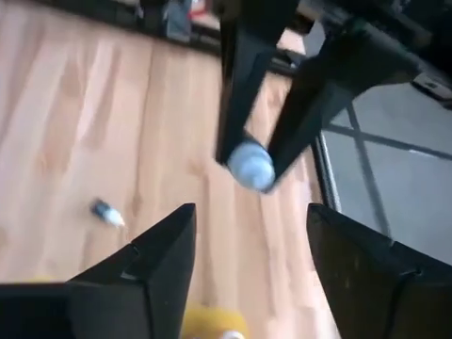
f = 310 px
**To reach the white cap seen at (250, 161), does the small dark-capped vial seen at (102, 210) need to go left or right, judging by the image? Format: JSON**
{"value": "right"}

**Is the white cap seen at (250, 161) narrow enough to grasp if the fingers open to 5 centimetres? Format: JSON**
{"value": true}

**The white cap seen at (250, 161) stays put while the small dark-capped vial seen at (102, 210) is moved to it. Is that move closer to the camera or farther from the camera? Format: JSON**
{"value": "closer"}

